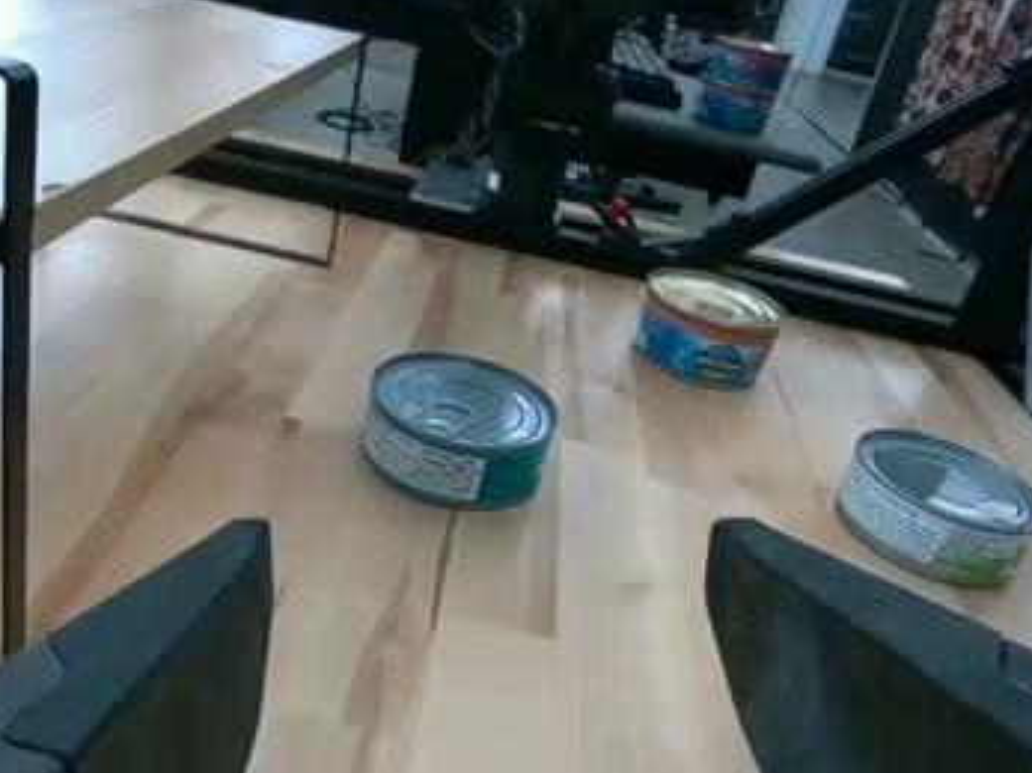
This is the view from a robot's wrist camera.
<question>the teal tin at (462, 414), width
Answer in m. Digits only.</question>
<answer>0.081</answer>
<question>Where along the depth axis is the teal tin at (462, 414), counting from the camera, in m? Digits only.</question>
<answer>0.422</answer>
